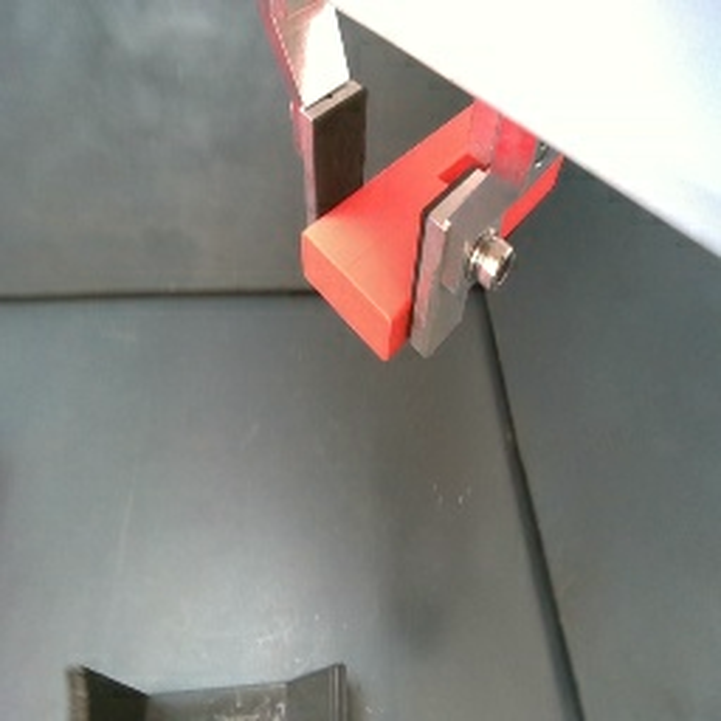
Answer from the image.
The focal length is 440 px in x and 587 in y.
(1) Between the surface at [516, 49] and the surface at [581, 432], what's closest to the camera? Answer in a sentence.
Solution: Of the surface at [516, 49] and the surface at [581, 432], the shallower in depth is the surface at [516, 49].
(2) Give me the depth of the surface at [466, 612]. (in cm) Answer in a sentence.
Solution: The estimated depth of the surface at [466, 612] from the camera is 24.8 cm.
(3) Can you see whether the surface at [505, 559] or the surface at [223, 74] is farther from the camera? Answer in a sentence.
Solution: Of the surface at [505, 559] and the surface at [223, 74], the more distant from the viewpoint is the surface at [223, 74].
